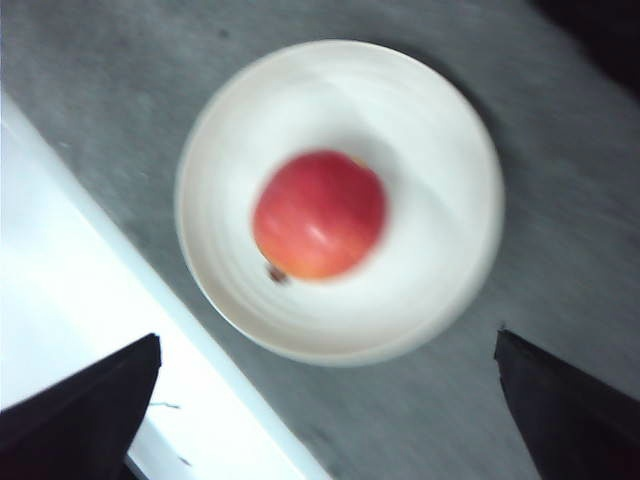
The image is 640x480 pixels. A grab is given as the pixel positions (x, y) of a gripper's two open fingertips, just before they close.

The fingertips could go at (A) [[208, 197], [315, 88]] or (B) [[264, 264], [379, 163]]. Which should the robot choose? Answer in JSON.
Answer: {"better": "B", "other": "misses"}

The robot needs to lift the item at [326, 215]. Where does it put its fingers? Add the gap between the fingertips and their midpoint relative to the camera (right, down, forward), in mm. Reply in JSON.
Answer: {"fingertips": [[296, 141], [347, 289]], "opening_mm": 90, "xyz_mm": [-4, -13, 260]}

